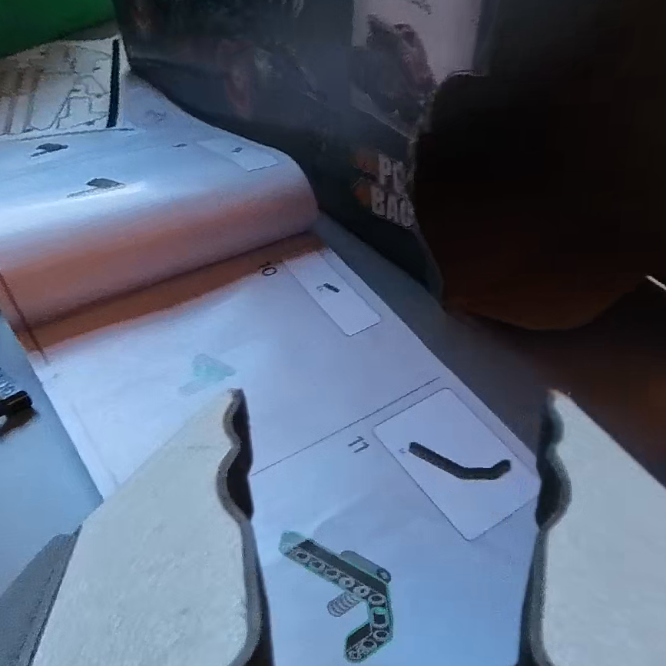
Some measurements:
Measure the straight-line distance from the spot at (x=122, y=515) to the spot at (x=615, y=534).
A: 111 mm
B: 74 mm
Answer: B
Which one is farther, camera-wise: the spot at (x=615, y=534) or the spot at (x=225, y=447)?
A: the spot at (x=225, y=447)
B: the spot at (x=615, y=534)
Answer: A
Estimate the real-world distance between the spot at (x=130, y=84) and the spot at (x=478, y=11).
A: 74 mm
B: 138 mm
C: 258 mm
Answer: C
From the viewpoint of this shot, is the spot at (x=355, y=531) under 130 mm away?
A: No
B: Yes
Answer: A
